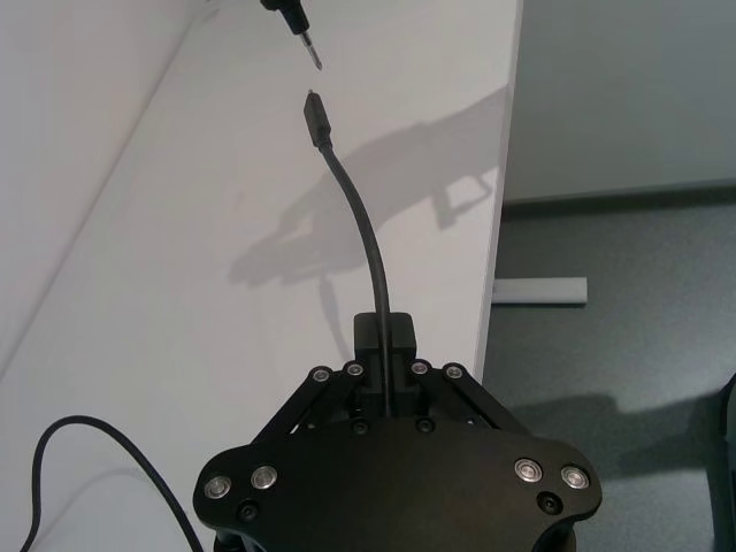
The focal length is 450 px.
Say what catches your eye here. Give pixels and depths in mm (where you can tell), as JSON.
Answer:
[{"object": "plug", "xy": [312, 115]}, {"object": "grey floor", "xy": [621, 346], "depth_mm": 1226}, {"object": "cable", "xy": [366, 236]}]

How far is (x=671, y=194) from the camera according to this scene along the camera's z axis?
1450 mm

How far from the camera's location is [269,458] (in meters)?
0.109

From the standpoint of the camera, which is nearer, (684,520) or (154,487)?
(154,487)

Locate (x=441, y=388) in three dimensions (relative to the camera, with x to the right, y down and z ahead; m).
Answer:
(0.024, 0.036, 0.146)

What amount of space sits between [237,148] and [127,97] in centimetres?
30.2

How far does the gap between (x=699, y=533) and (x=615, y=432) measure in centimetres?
24.2

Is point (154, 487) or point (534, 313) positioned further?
point (534, 313)

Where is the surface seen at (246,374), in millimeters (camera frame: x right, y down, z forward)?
(-96, 77, 361)

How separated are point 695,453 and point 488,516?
125.1 centimetres

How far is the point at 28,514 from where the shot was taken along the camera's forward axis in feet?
1.180

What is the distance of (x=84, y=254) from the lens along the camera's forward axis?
1.818ft

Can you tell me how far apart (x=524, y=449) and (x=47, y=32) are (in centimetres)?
78.6

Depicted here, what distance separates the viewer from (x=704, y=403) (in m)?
1.090

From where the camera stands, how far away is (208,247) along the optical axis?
18.54 inches

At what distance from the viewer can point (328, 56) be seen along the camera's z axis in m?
0.620

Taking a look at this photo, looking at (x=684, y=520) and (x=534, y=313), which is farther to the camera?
(x=534, y=313)

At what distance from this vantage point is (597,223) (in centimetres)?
147.7
